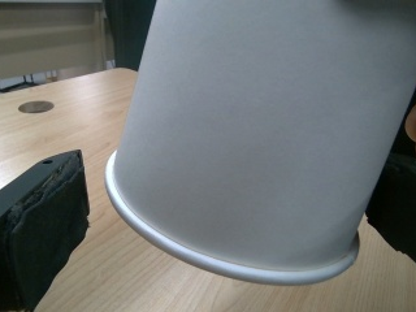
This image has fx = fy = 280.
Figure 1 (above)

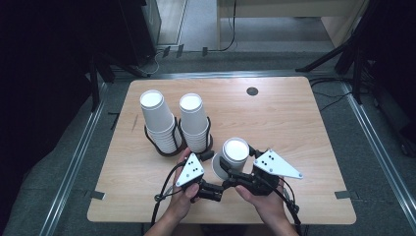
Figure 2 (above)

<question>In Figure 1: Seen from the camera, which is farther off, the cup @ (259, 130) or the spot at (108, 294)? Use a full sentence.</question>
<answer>Of the cup @ (259, 130) and the spot at (108, 294), the one farther from the camera is the spot at (108, 294).</answer>
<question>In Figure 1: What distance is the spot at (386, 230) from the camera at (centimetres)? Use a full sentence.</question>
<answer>Looking through the camera, the spot at (386, 230) is about 8.4 centimeters away.</answer>
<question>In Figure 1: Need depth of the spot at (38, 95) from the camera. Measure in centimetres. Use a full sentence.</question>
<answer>The spot at (38, 95) appears at a camera distance of 45.7 centimeters.</answer>
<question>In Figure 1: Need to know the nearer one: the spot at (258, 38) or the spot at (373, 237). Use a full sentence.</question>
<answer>From the camera's viewpoint, the closer of the spot at (258, 38) and the spot at (373, 237) is the spot at (258, 38).</answer>
